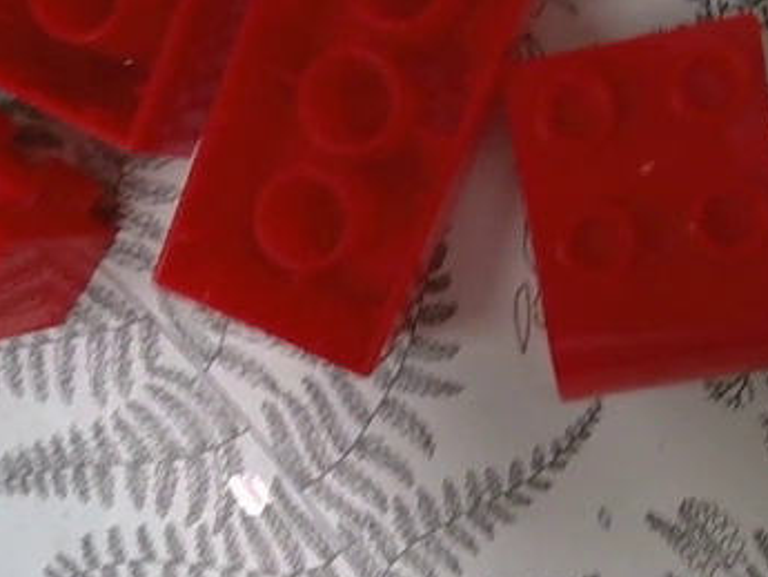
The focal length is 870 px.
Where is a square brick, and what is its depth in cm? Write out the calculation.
Pixel: (651, 199)
Opposite edges: (629, 39), (685, 380)
Size in the image = sqrt((685 - 629)^2 + (380 - 39)^2) = 346 px
Real size ≈ 4.4 cm
Distance from the camera = focal length * real size / size in the image = 870 * 4.4 / 346 = 11.1 cm
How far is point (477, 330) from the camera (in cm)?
13.3
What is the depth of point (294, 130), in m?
0.11
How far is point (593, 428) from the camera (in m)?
0.13
